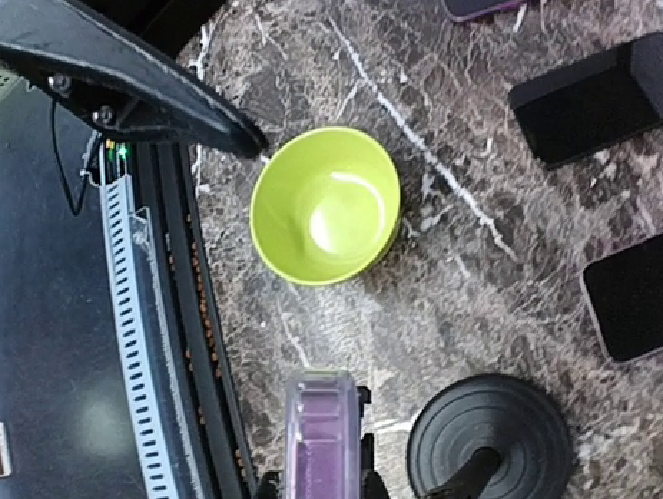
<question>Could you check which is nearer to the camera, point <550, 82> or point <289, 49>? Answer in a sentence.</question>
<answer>Point <550, 82> is in front.</answer>
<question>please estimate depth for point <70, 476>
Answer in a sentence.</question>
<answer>That's 452 mm.</answer>
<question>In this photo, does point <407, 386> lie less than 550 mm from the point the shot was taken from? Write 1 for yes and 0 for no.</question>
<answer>1</answer>
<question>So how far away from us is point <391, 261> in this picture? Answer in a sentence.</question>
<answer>The camera is 358 mm from point <391, 261>.</answer>
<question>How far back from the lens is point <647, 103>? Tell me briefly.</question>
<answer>Depth: 290 mm.</answer>
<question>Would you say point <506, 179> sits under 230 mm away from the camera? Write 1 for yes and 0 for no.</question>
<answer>0</answer>
